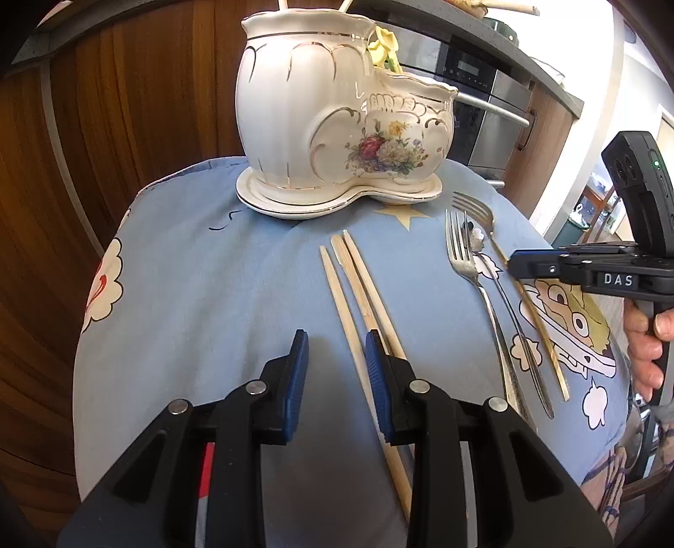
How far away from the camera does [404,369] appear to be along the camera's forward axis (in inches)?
3.53

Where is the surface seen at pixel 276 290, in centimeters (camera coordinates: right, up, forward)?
(-3.3, -0.8, 14.6)

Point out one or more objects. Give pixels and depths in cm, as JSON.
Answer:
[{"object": "white floral ceramic holder", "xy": [337, 110], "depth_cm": 12.3}, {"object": "silver fork", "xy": [468, 269], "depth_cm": 17.8}, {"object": "silver spoon", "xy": [505, 304], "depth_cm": 15.9}, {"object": "gold fork", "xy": [535, 312], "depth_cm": 15.7}]

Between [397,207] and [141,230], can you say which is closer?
[141,230]

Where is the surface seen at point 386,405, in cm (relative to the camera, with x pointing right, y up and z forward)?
(1.7, -4.1, 7.4)

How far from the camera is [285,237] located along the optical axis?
0.574 feet

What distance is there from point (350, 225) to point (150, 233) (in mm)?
156

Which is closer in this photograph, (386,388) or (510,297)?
(386,388)

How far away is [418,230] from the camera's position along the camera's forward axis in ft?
0.671

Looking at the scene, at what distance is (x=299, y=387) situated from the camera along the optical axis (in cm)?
8.9

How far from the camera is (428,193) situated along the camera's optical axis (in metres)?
0.206

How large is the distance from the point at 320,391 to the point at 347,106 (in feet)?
0.493

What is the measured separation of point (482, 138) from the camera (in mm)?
516

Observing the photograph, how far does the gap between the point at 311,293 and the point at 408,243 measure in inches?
3.49

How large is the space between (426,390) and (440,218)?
18.6 centimetres

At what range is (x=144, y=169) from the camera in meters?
0.307

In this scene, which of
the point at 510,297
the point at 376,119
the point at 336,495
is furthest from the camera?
the point at 510,297

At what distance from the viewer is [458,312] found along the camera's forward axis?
0.151m
